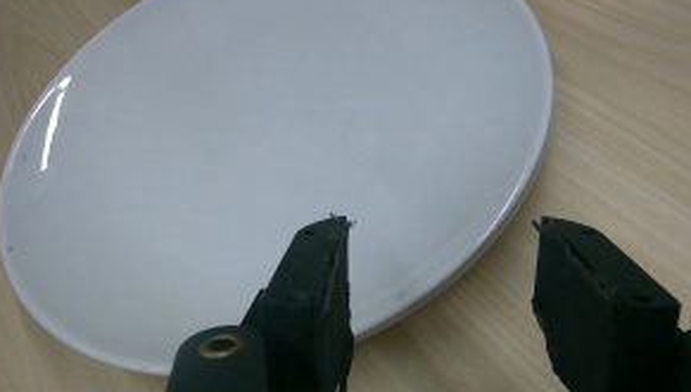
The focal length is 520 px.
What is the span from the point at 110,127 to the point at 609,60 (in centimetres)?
20.2

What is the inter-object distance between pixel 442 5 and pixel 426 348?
0.14m

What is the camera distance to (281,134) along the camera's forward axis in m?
0.21

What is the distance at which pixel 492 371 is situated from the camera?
0.453 ft

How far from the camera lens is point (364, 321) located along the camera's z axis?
0.432ft

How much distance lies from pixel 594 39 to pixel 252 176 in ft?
0.47

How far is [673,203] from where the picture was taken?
15.1cm

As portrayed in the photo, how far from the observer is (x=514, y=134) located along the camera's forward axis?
0.16 m

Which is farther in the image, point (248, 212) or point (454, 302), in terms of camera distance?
point (248, 212)

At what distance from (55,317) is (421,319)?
0.357 ft

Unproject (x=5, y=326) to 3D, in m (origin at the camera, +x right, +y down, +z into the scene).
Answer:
(-0.121, 0.047, 0.195)

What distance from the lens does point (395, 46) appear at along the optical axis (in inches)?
8.50

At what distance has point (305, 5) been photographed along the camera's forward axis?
243 mm

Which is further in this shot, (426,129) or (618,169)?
(426,129)

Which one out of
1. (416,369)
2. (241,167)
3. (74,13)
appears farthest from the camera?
(74,13)

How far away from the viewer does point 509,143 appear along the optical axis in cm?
15.8

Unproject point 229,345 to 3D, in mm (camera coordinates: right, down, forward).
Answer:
(-15, 20, 70)

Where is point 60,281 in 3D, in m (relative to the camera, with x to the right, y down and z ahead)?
(-0.090, 0.028, 0.173)

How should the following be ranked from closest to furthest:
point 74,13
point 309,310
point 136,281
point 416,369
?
1. point 309,310
2. point 416,369
3. point 136,281
4. point 74,13

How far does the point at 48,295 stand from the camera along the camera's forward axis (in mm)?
167

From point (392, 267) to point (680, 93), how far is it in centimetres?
12.1

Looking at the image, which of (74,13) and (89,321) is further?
(74,13)

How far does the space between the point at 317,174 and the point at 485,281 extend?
7.3 centimetres
